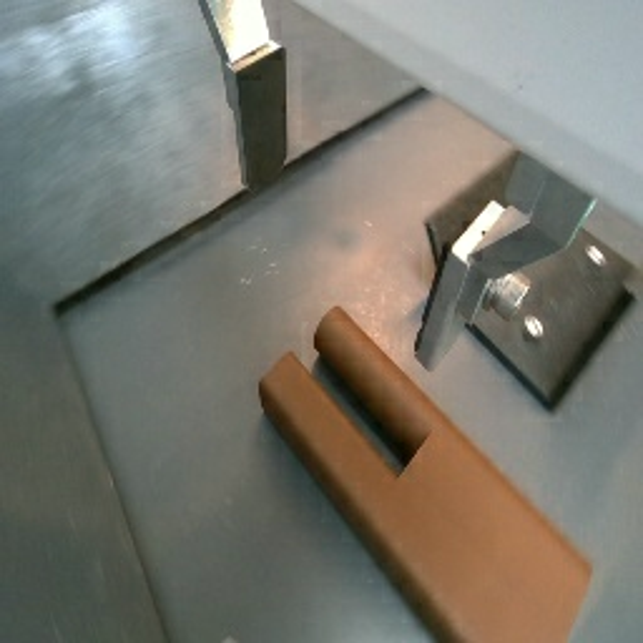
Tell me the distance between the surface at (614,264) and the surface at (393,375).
The actual distance between the surface at (614,264) and the surface at (393,375) is close to 18.2 centimeters.

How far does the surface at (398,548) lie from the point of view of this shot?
Looking through the camera, the surface at (398,548) is about 16.4 centimeters away.

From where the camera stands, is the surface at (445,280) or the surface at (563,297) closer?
Comparing the surface at (445,280) and the surface at (563,297), the smaller distance from the camera belongs to the surface at (445,280).

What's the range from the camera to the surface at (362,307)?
By my estimate, the surface at (362,307) is 25.7 centimeters from the camera.

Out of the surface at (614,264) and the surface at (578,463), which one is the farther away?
From the camera's viewpoint, the farther of the surface at (614,264) and the surface at (578,463) is the surface at (614,264).

